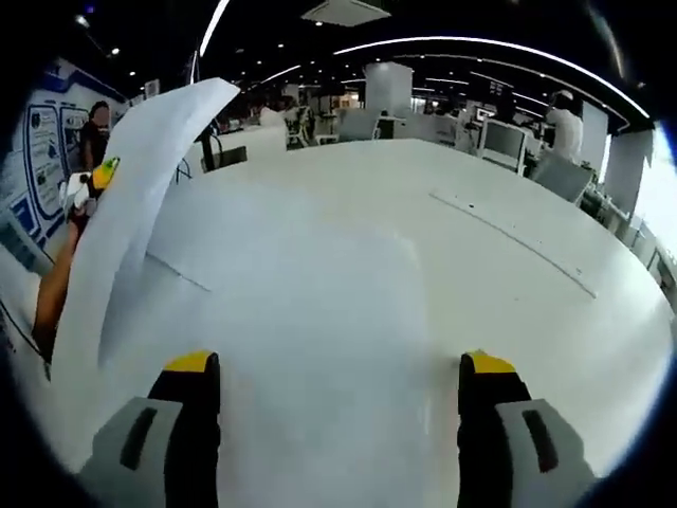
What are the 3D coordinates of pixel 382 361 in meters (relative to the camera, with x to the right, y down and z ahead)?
(0.025, 0.060, 0.116)

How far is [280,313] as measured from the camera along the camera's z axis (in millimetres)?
144

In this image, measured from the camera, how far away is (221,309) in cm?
14.4

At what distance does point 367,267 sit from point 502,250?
16.2 cm

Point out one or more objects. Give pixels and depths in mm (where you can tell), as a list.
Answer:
- poster wall [37, 148]
- lifted papers [127, 201]
- white table [508, 201]: 324 mm

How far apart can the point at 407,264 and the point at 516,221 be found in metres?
0.235

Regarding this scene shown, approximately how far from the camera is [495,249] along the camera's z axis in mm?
203

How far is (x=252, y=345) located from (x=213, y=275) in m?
0.084

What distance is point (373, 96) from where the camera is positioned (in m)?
5.297

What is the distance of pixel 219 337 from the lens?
0.412ft

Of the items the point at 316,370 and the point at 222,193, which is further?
the point at 222,193

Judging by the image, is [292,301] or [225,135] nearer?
[292,301]

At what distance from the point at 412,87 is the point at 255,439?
25.466 feet

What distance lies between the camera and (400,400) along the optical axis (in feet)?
0.315

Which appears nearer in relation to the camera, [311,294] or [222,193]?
[311,294]

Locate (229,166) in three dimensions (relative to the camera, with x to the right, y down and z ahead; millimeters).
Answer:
(-287, -236, 497)

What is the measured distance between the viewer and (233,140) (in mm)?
1535

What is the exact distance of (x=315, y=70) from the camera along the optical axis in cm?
438.1
